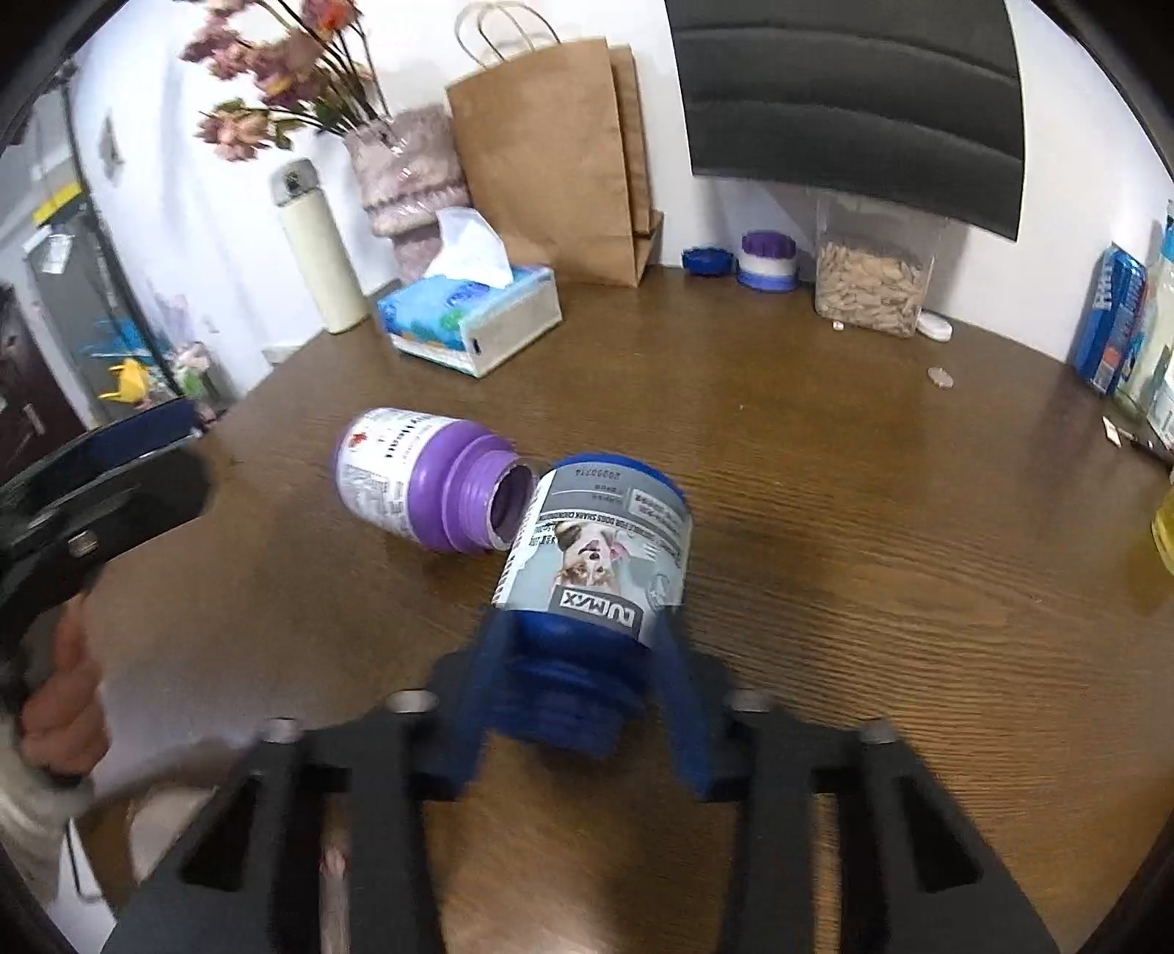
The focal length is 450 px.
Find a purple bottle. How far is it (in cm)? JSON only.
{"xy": [446, 485], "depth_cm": 18.0}
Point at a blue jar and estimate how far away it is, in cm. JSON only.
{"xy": [596, 561], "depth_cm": 13.1}
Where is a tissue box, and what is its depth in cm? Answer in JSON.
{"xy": [467, 326], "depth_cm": 30.1}
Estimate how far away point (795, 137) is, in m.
0.20
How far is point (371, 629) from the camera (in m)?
0.20
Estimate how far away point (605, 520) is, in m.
0.14
